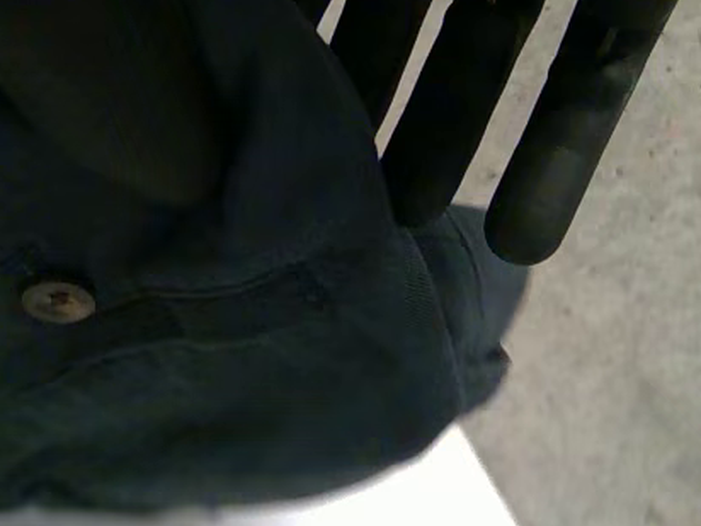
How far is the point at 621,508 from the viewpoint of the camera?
572mm

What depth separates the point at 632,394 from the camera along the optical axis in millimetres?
566

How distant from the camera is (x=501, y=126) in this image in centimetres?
61.3

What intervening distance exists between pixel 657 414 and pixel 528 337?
0.118m

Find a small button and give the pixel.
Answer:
(56, 300)

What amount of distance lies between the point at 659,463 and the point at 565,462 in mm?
74

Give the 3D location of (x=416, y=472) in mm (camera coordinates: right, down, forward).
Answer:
(51, 164, 535)

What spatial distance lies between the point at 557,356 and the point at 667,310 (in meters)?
0.097

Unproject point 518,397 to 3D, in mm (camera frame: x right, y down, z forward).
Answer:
(149, 120, 610)

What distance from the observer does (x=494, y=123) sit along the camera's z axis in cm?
61.5

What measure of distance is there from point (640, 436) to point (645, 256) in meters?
0.148

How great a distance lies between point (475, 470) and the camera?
1.978 ft

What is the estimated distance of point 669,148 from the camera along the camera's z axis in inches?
21.57

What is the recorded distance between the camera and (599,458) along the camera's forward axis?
1.899 ft

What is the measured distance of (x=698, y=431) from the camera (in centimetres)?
54.4
